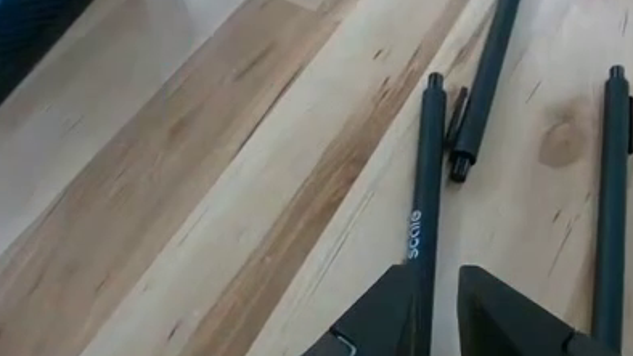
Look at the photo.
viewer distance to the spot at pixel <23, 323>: 17.6 centimeters
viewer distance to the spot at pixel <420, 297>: 16.7 centimeters
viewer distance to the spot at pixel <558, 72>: 22.2 centimeters
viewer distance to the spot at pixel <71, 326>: 17.5 centimeters
